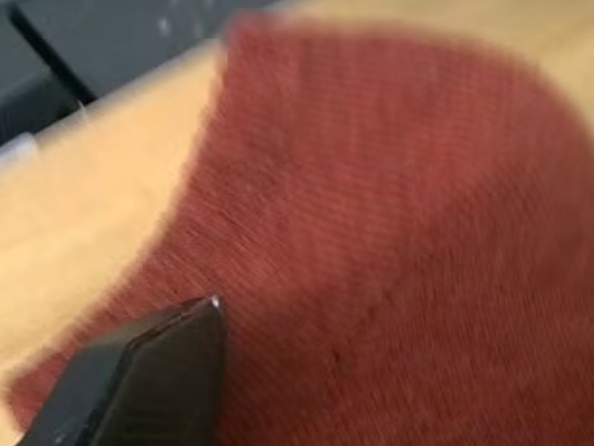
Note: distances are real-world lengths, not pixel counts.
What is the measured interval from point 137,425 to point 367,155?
56 mm

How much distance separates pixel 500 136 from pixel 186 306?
54 mm

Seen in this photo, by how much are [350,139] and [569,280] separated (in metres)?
0.040

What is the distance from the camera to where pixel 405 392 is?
98 millimetres

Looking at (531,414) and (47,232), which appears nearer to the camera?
(531,414)

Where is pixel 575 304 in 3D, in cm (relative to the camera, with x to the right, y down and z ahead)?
(3.8, 1.1, 10.0)

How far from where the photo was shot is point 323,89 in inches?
4.93

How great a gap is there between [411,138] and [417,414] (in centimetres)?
4.3

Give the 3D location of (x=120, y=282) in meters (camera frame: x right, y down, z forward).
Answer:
(-0.027, 0.009, 0.125)

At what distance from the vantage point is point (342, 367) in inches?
4.03

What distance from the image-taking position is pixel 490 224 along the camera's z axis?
0.351 feet

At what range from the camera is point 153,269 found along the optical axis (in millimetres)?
122

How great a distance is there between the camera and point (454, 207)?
10.9cm

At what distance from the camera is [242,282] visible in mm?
113

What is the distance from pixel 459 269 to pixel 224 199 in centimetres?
3.8

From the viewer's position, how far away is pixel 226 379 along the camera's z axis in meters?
0.105

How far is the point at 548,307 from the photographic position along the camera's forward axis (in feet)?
0.328

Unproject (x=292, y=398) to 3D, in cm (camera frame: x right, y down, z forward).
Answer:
(-0.1, 2.3, 10.2)
